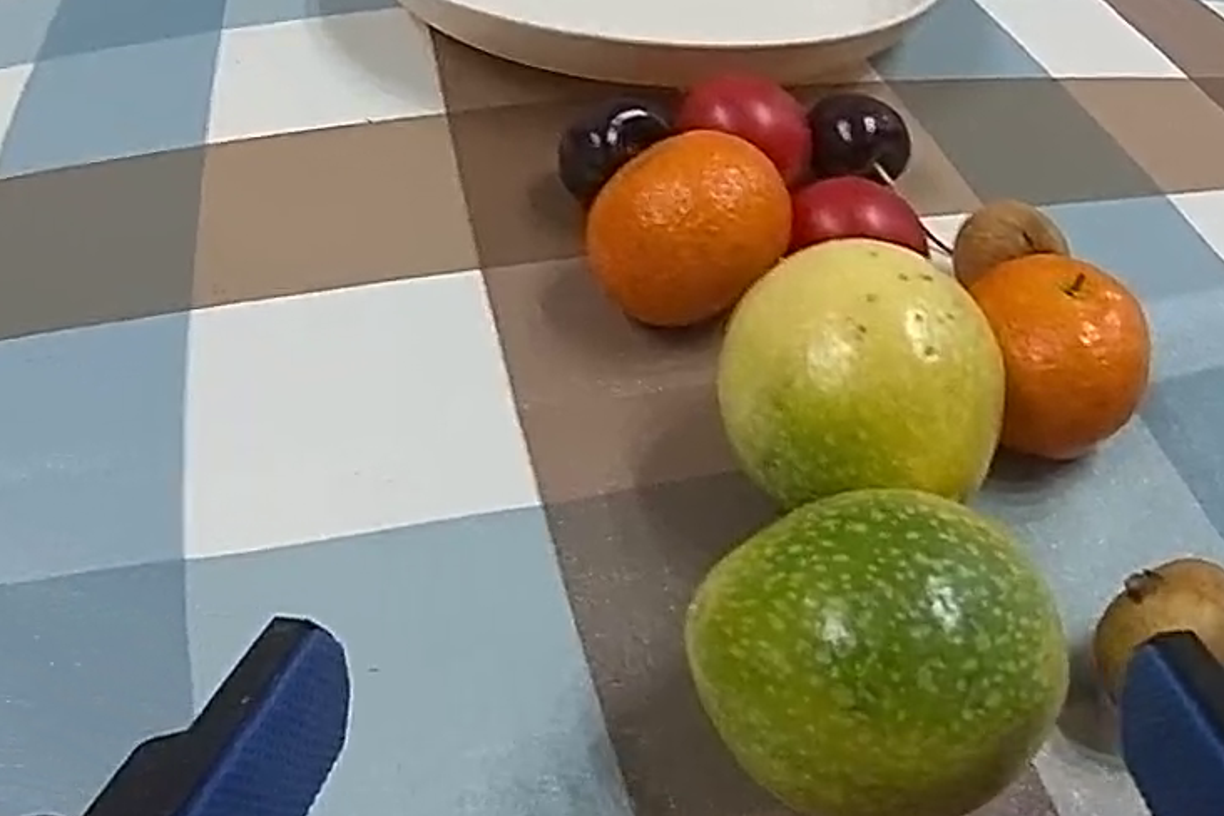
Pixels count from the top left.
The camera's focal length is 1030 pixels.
Prompt: To tow the green fruit at (882,668) further from the centre of the photo, which side of it should the rope be tied to, left or right? Answer in JSON.
Response: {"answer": "right"}

Prompt: Someone behind the camera has a finger on the small brown fruit at (1188,592). Should I tell them to slide it left or right to reach the green fruit at (882,668)? Answer in JSON.
Response: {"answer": "left"}

